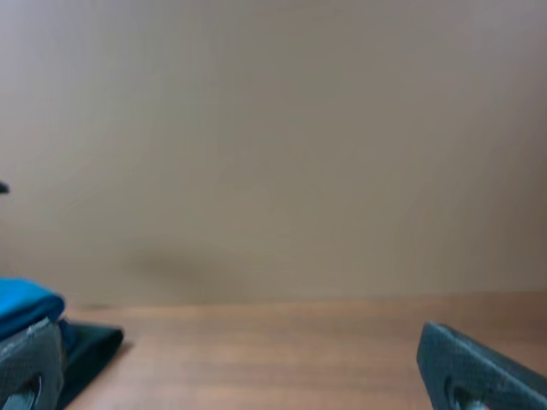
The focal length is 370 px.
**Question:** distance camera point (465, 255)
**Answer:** Approximately 26.0 in

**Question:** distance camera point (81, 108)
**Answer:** Approximately 27.2 in

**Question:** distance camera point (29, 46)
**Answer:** Approximately 26.1 in

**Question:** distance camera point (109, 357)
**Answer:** Approximately 26.6 in

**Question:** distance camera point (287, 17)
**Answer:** Approximately 22.2 in

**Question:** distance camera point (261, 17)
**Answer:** Approximately 22.5 in

